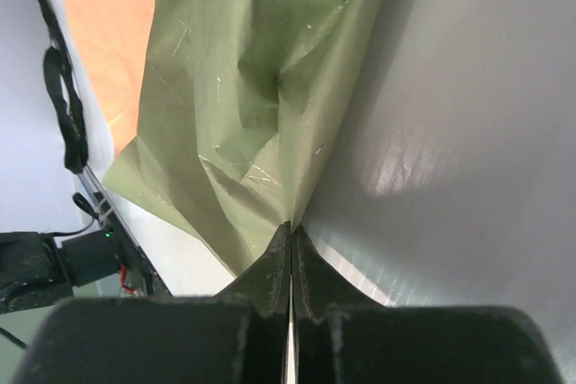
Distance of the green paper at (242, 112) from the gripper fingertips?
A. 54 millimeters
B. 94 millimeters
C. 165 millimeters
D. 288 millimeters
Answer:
A
